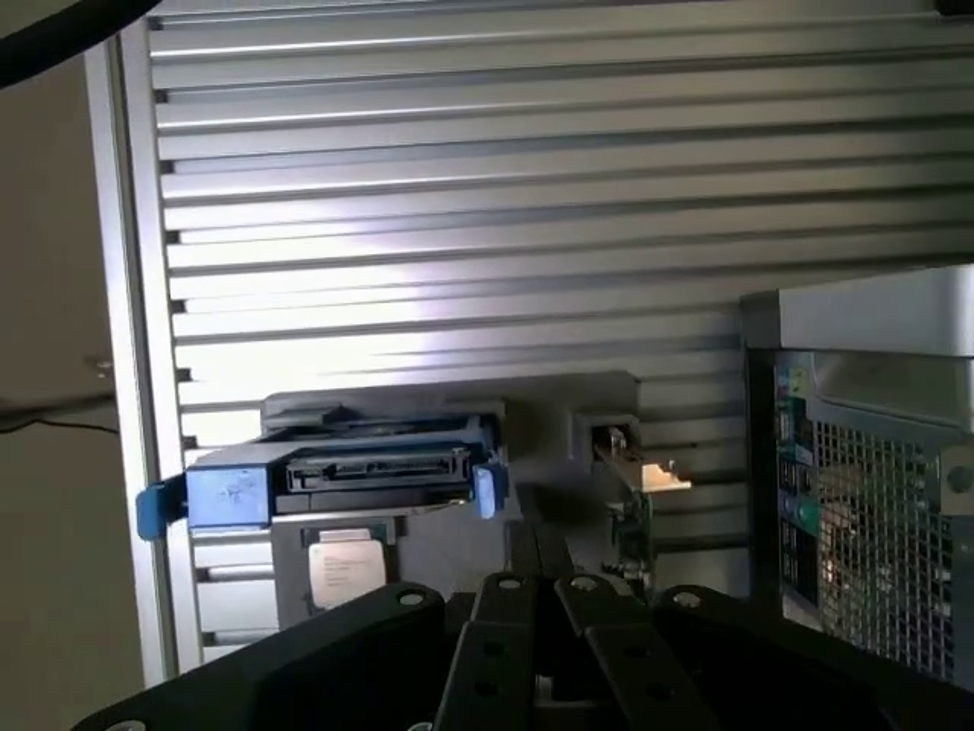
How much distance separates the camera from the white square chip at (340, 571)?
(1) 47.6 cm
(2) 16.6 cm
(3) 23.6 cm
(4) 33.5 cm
4
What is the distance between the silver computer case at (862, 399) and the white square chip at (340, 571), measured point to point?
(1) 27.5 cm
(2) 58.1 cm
1
